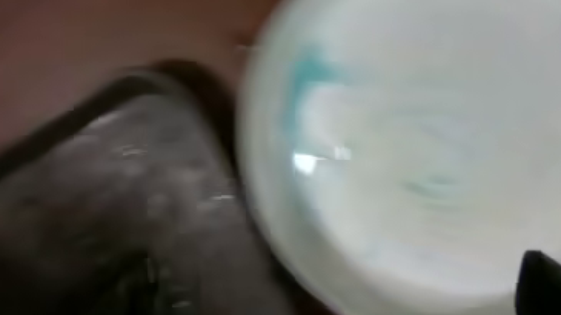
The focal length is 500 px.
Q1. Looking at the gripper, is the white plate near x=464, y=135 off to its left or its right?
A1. right

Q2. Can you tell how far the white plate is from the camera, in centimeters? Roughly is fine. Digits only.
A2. 24

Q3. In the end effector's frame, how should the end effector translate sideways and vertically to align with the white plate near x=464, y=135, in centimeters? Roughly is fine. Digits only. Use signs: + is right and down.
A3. (6, 5)

